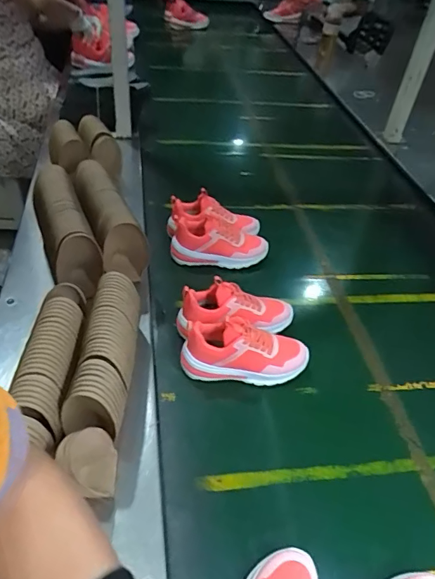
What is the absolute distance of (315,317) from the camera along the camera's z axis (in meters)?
0.848

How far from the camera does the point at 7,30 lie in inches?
58.18

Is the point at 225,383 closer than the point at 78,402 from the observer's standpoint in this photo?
No

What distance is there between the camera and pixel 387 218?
1.094 m

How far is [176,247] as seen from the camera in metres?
0.917

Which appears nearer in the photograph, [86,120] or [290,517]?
[290,517]

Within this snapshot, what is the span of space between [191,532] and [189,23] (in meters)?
2.140

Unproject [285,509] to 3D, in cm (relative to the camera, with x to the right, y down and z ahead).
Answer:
(9.2, 30.1, 59.5)

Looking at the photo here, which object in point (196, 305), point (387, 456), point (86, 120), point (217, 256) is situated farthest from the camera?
point (86, 120)

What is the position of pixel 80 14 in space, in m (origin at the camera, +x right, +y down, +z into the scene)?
(-0.478, -0.961, 1.547)

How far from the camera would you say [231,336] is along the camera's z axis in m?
0.688

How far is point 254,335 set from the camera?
703mm

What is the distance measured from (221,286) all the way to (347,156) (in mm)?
845

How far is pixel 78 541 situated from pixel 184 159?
1150 millimetres

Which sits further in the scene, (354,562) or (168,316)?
(168,316)

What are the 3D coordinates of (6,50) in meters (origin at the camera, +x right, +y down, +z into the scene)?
(-0.718, -0.812, 1.497)

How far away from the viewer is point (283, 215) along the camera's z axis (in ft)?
3.612

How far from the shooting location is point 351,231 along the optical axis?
1.092 meters

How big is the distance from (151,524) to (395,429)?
1.288ft

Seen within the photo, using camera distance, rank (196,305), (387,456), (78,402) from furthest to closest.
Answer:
(196,305) > (387,456) > (78,402)

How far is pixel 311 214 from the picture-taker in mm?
1109

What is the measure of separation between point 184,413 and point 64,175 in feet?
1.698

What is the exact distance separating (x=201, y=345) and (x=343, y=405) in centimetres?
25.2
